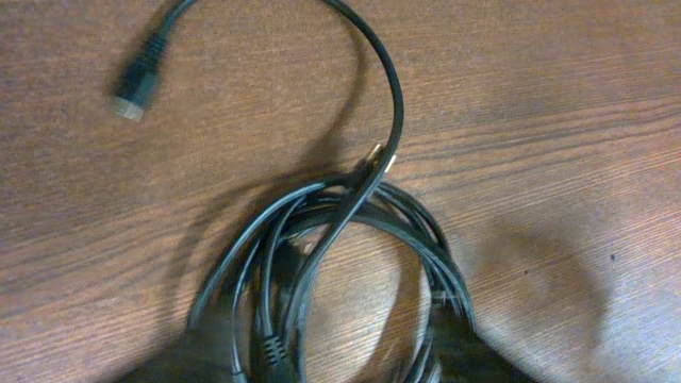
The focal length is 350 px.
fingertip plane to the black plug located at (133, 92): 11.1 centimeters
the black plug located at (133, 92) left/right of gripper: left
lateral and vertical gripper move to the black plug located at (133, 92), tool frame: left 10.7 centimeters / up 4.1 centimeters
